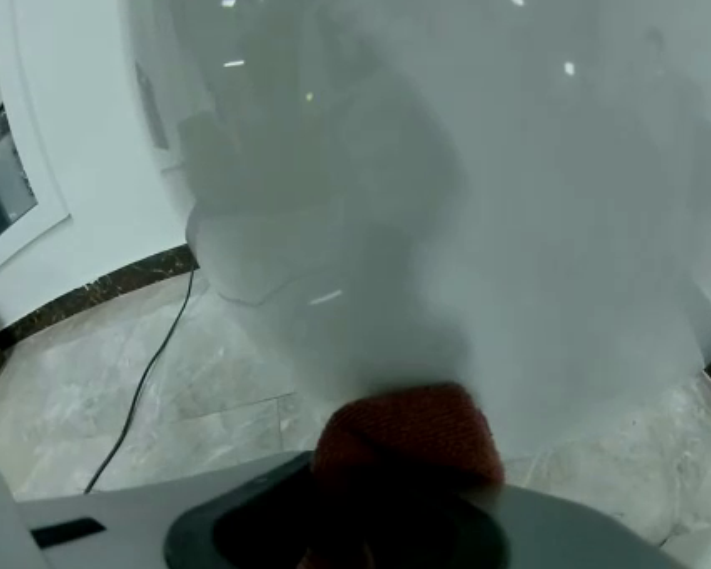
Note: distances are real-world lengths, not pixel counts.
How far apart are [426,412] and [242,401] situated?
13.47 inches

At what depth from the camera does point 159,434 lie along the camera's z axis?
0.923 ft

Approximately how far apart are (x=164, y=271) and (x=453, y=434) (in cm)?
95.5

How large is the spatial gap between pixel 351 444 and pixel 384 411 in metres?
0.017

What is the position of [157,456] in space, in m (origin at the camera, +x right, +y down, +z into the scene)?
(-0.286, 0.236, 0.250)

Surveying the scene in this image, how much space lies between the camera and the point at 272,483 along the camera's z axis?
62mm

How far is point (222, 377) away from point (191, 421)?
8.9 centimetres

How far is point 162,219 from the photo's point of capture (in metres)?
0.682

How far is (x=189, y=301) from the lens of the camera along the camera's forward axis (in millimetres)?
605

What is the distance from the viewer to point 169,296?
647mm

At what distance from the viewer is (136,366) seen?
1.355 ft

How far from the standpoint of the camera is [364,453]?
0.078 meters

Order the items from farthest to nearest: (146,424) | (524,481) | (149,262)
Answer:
1. (149,262)
2. (146,424)
3. (524,481)

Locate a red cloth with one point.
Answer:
(409, 426)

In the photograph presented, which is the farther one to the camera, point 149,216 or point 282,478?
point 149,216

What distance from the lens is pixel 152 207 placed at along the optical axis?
2.165 feet

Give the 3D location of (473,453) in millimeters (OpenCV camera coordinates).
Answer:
(42, 57, 72)

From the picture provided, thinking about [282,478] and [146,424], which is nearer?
[282,478]

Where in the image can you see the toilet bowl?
(481, 206)
